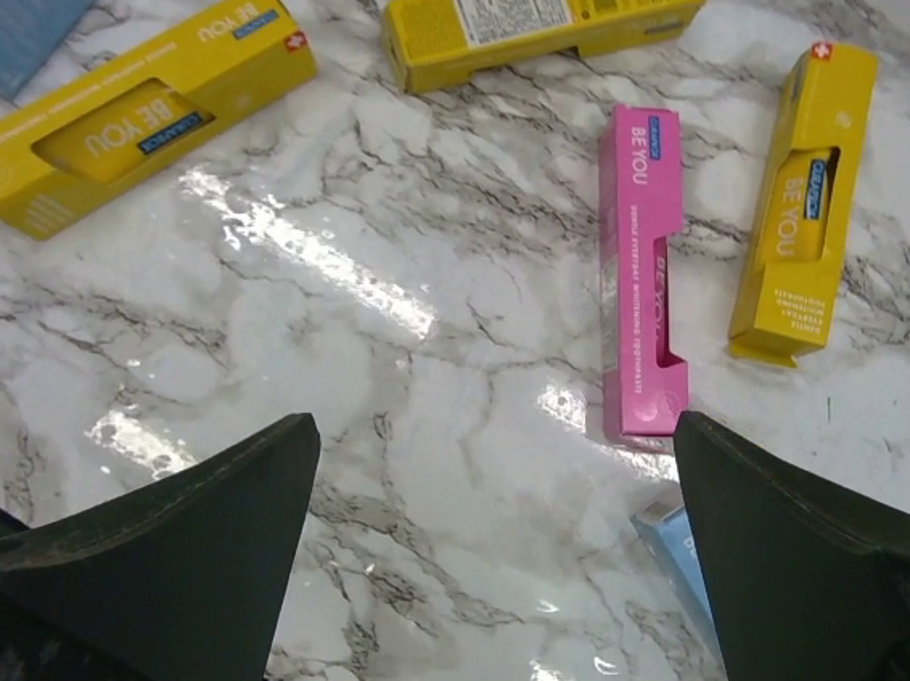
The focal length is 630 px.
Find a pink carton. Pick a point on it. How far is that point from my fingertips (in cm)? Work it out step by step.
Where the fingertips would meet: at (492, 429), depth: about 14.9 cm
Pink carton: at (640, 156), depth: about 30.1 cm
Forward = object depth - fingertip depth = 30.1 - 14.9 = 15.2 cm
Right of the fingertips: about 6.4 cm
Down from the fingertips: about -11.0 cm
Total distance = sqrt(forward^2 + right^2 + down^2) = sqrt(15.2^2 + 6.4^2 + (-11.0)^2) = 19.8 cm
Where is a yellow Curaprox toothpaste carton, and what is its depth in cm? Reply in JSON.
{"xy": [119, 124], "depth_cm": 28.7}
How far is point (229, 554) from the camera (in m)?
0.104
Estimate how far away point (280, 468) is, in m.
0.127
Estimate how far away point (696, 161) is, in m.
0.345
